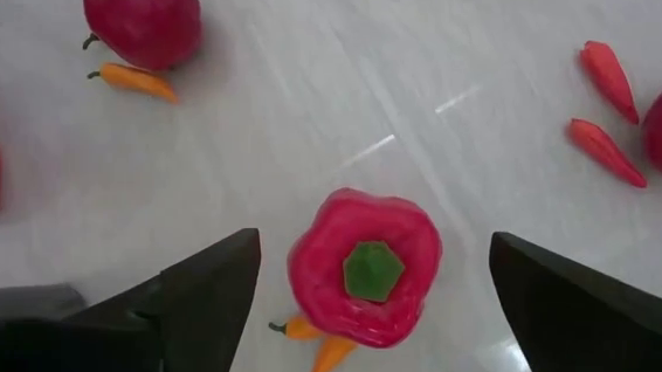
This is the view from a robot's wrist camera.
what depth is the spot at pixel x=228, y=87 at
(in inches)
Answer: 10.4 in
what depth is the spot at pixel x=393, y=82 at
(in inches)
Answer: 9.9 in
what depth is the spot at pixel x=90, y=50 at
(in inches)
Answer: 11.0 in
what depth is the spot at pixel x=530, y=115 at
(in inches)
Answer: 9.4 in
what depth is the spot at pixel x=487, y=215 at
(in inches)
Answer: 9.3 in
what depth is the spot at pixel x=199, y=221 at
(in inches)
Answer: 10.2 in
